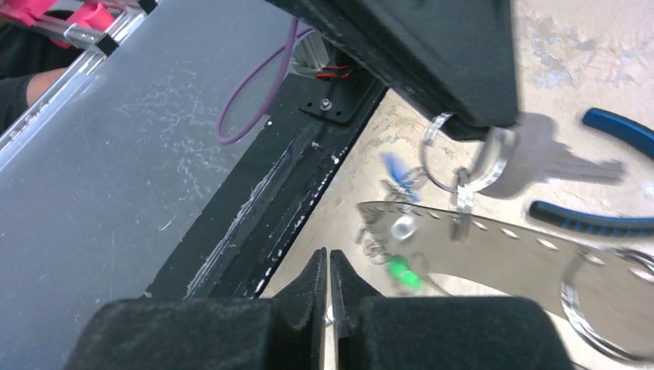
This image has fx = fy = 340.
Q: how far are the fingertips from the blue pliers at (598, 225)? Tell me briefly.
Measured at the fingertips, my distance to the blue pliers at (598, 225) is 22 cm.
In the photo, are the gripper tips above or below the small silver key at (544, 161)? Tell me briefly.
In the photo, the gripper tips are below the small silver key at (544, 161).
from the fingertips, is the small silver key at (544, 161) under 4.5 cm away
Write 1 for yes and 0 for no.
0
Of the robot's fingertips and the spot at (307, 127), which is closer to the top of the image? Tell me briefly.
The spot at (307, 127) is closer to the top edge than the robot's fingertips.
